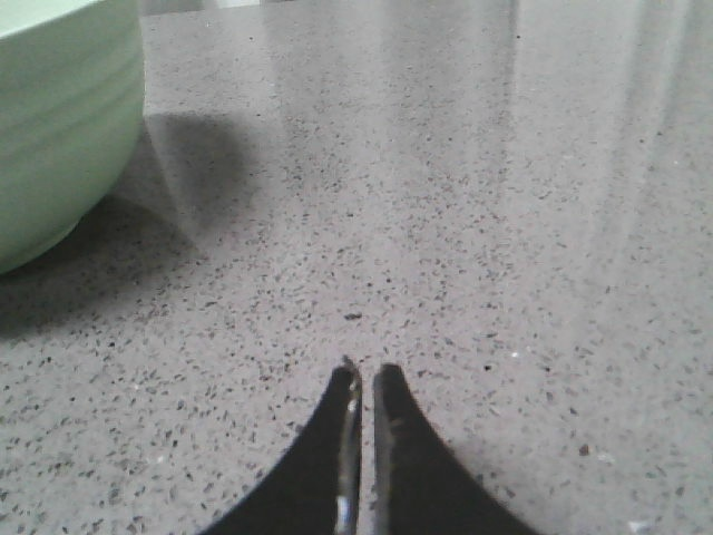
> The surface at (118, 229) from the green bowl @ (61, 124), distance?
They're about 76 mm apart.
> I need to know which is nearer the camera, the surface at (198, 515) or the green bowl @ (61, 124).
That's the surface at (198, 515).
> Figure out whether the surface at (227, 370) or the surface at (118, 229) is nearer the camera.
The surface at (227, 370) is in front.
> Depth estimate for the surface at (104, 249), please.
The surface at (104, 249) sits about 239 mm away.
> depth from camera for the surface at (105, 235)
247 mm, roughly.
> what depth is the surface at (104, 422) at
It's roughly 164 mm from the lens.
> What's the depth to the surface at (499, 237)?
I'd estimate 221 mm.
